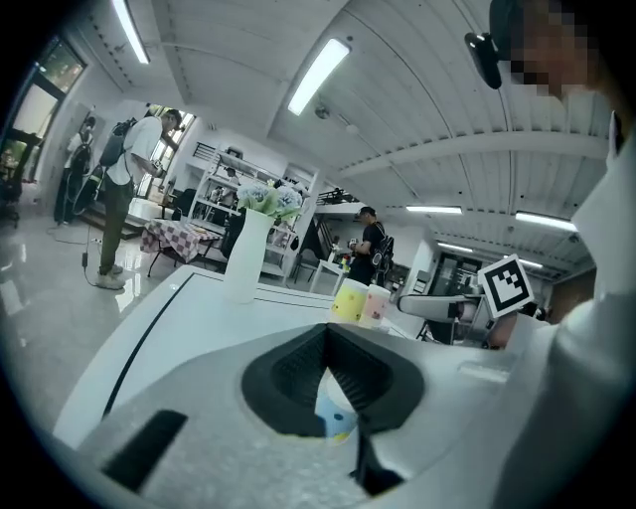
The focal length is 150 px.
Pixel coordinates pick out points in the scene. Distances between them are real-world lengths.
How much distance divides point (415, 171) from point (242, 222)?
312.9 centimetres

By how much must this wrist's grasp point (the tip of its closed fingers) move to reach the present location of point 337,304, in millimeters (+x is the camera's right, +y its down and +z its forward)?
(20, 51, 172)

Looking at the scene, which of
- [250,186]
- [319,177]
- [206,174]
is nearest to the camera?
[250,186]

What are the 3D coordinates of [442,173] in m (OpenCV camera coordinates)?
(2.123, -1.383, 2.077)

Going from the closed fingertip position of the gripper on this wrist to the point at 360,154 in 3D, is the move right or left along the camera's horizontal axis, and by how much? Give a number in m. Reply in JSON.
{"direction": "right", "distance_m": 0.725}

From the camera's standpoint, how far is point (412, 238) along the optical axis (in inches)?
186.06

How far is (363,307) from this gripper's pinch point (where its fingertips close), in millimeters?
190

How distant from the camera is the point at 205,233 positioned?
4.954 feet

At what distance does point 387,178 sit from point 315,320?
11.654ft

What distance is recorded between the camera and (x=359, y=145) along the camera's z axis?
2.39m

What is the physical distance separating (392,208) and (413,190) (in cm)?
161.6

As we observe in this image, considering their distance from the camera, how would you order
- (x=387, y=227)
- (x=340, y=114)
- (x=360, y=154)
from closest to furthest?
1. (x=340, y=114)
2. (x=360, y=154)
3. (x=387, y=227)

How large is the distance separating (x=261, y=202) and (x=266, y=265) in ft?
9.70

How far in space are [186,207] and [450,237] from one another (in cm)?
729.5

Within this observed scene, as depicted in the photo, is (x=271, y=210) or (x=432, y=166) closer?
(x=271, y=210)

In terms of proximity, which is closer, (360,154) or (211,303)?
(211,303)

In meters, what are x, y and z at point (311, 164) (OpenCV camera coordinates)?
(-0.275, -2.028, 3.225)

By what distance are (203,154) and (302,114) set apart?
23.243ft

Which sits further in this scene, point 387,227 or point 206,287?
point 387,227

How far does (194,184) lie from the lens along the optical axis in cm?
560.3

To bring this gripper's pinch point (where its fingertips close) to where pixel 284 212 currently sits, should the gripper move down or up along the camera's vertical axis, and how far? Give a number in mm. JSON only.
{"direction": "up", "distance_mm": 157}

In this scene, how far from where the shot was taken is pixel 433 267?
5.05m

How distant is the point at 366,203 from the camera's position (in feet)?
14.21

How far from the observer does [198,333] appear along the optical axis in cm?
19.7

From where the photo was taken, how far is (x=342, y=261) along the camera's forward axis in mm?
2239

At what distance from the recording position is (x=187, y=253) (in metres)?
1.15

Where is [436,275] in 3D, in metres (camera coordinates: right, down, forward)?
(4.333, 0.952, 4.909)
